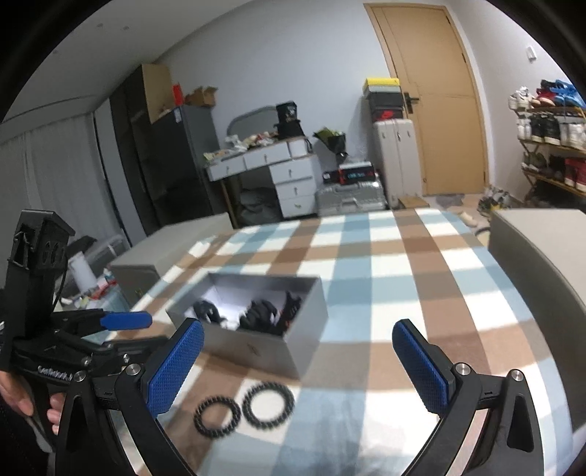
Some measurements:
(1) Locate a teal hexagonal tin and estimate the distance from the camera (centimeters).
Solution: Not visible
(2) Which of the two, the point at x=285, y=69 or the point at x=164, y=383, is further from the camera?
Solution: The point at x=285, y=69
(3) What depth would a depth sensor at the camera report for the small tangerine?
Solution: No small tangerine visible
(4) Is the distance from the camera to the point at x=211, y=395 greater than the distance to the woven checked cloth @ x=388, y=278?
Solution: Nope
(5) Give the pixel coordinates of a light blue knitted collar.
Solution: No light blue knitted collar in this image
